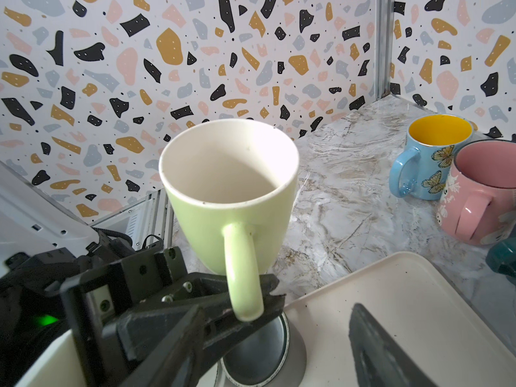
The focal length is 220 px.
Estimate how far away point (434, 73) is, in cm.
53.4
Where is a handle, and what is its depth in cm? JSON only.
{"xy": [242, 268], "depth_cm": 9.7}
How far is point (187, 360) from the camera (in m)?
0.08
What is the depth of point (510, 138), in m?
0.44
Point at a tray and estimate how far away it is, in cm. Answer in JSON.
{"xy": [408, 302], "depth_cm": 29.6}
